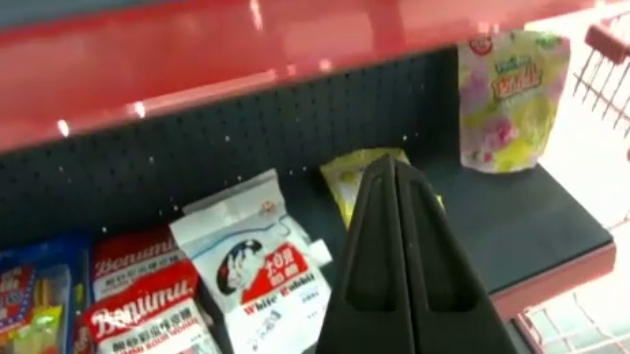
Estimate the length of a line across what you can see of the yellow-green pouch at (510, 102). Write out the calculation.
Real span ~ 15.2 cm
Edges: (459, 102), (559, 102)
Apparent span = 559 - 459 = 100 px
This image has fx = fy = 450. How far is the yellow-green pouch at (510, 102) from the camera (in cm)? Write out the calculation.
Distance = focal length * real span / apparent span = 450 * 15.2 / 100 = 68.4 cm
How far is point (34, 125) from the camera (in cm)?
17.3
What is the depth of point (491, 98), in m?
0.63
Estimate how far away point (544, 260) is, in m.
0.59
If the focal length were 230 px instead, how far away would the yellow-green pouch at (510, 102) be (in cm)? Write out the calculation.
Distance = focal length * real span / apparent span = 230 * 15.2 / 100 = 35.0 cm
